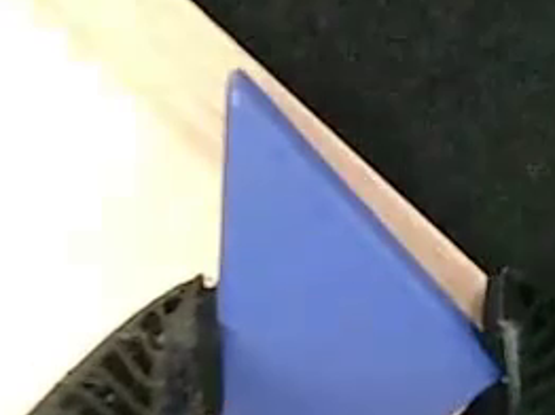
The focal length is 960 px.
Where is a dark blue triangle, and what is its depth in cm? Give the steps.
Location: (310, 316)
Edges: (219, 328), (478, 338)
Span in pixels = sqrt((478 - 219)^2 + (338 - 328)^2) = 259 px
Actual span ≈ 3.2 cm
Depth = focal length * actual span / span in pixels = 960 * 3.2 / 259 = 11.9 cm
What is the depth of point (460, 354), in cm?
11.8
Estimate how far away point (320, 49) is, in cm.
12.5
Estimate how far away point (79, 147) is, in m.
0.120
